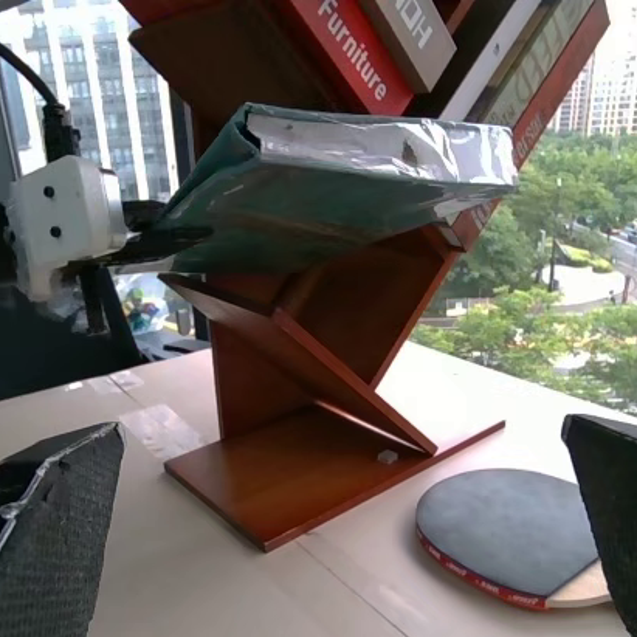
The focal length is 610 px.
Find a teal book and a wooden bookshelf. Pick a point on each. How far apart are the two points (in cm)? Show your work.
Teal book: pixel (324, 186), depth ≈ 26.2 cm
Wooden bookshelf: pixel (309, 420), depth ≈ 60.1 cm
Difference in the image plane ≈ 12.8 cm
Depth difference = 60.1 − 26.2 = 33.9 cm
Distance = √(difference in the image plane² + depth difference²) = √(12.8² + 33.9²) = 36.2 cm
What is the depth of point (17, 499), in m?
0.068
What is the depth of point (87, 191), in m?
0.296
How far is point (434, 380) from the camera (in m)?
0.706
